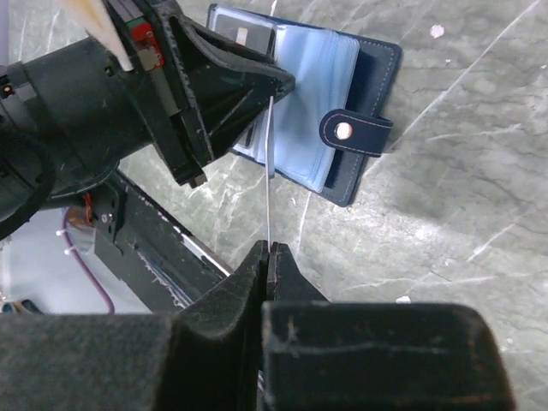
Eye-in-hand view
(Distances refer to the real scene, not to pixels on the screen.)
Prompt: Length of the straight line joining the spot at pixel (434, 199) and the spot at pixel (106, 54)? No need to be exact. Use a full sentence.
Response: The estimated distance from the spot at pixel (106, 54) to the spot at pixel (434, 199) is 18 cm.

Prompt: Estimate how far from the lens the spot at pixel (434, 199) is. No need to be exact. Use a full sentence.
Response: Looking through the camera, the spot at pixel (434, 199) is about 21 cm away.

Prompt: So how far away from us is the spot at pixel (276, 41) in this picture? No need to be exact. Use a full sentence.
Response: The camera is separated from the spot at pixel (276, 41) by 25 cm.

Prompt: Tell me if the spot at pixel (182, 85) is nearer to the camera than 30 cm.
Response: yes

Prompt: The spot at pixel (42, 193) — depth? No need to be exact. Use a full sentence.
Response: Measured from the camera, the spot at pixel (42, 193) is 17 cm away.

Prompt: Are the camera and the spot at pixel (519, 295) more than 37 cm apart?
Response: no

